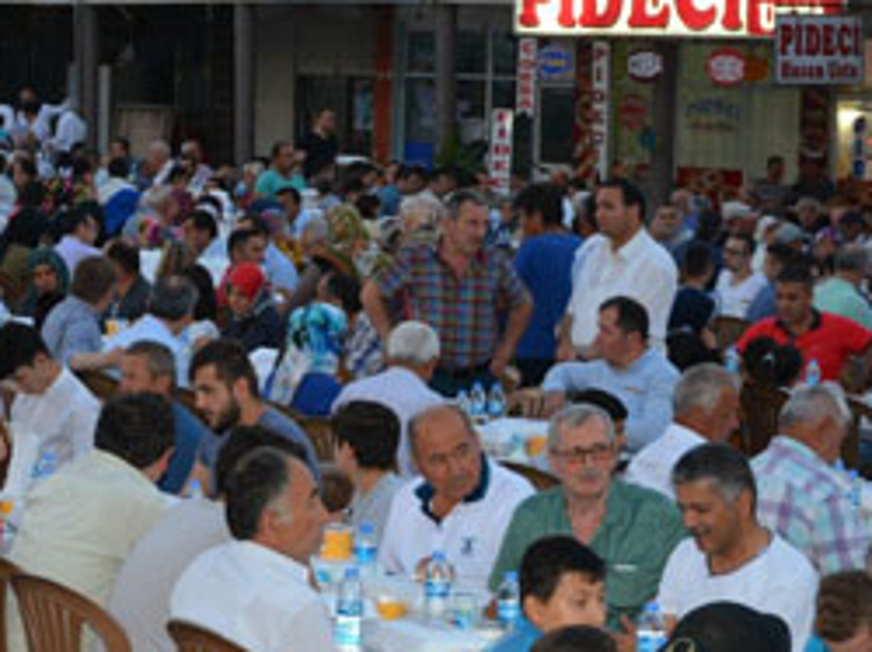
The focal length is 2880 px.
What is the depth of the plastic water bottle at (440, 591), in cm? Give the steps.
Opposite edges: (438, 550), (438, 620)
Actual size ≈ 19.4 cm
Size in the image = 620 - 550 = 70 px
Depth = focal length × actual size / size in the image = 2880 × 19.4 / 70 = 798.2 cm
